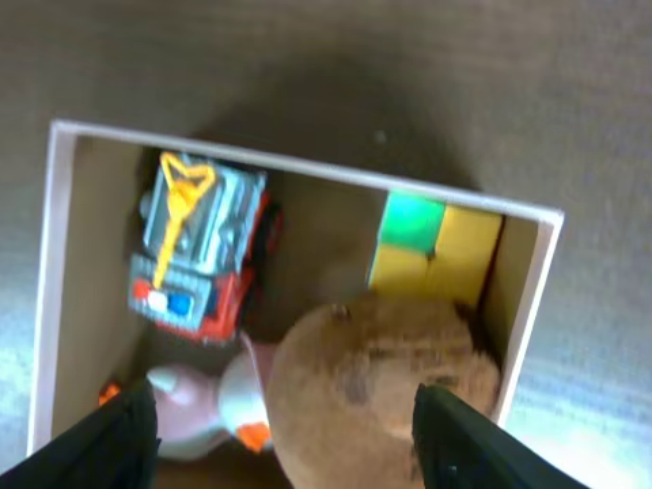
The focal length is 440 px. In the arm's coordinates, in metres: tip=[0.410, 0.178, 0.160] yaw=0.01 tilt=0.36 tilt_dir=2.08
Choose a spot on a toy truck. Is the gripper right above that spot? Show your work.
Toy truck: at (211, 215)
Where the gripper would land: (343, 271)
Gap right in the image: about -0.055 m
Gap up in the image: about 0.036 m
Image right, in the arm's axes = (cos(yaw), sin(yaw)) = (cos(0.01), sin(0.01)) = (1.000, 0.010)
Image up, in the arm's axes = (-sin(yaw), cos(yaw)) = (-0.010, 1.000)
Move = gap right * image right + gap up * image up = -0.055 * (1.000, 0.010) + 0.036 * (-0.010, 1.000) = (-0.055, 0.035) m
Goal = tip + move = (0.410, 0.178) + (-0.055, 0.035) = (0.355, 0.213) m
Length of the move = sqrt((-0.055)^2 + 0.035^2) = 0.065 m
Lined up (within 0.02 m)? 0.065 >= 0.02, so no
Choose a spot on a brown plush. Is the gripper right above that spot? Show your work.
Brown plush: at (371, 347)
Where the gripper would land: (343, 271)
Gap right in the image: about 0.017 m
Gap up in the image: about -0.011 m
Image right, in the arm's axes = (cos(yaw), sin(yaw)) = (cos(0.01), sin(0.01)) = (1.000, 0.010)
Image up, in the arm's axes = (-sin(yaw), cos(yaw)) = (-0.010, 1.000)
Move = gap right * image right + gap up * image up = 0.017 * (1.000, 0.010) + (-0.011) * (-0.010, 1.000) = (0.017, -0.011) m
Goal = tip + move = (0.410, 0.178) + (0.017, -0.011) = (0.427, 0.167) m
Length of the move = sqrt(0.017^2 + (-0.011)^2) = 0.02025 m
Lined up (within 0.02 m)? 0.02025 >= 0.02, so no
